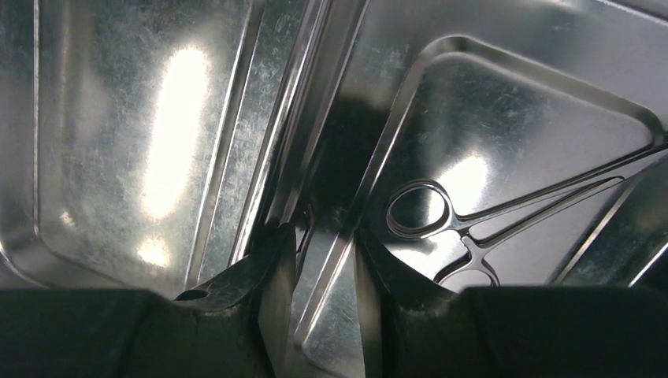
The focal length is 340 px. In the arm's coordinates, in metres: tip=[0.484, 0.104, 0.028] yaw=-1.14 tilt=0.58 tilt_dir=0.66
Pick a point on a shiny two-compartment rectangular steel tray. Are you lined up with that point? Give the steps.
Shiny two-compartment rectangular steel tray: pixel (212, 118)
Spot straight below the gripper: (324, 230)
Gap right in the image ≈ -0.047 m
Gap up in the image ≈ 0.049 m
Image right, in the arm's axes = (cos(yaw), sin(yaw)) = (cos(-1.14), sin(-1.14)) = (0.418, -0.909)
Image up, in the arm's axes = (-sin(yaw), cos(yaw)) = (0.909, 0.418)
Move = gap right · image right + gap up · image up = -0.047 · (0.418, -0.909) + 0.049 · (0.909, 0.418) = (0.025, 0.063) m
Goal = tip + move = (0.484, 0.104) + (0.025, 0.063) = (0.509, 0.167) m
Length of the move = √(0.025² + 0.063²) = 0.068 m
Lined up (within 0.02 m)? 0.068 ≥ 0.02, so no
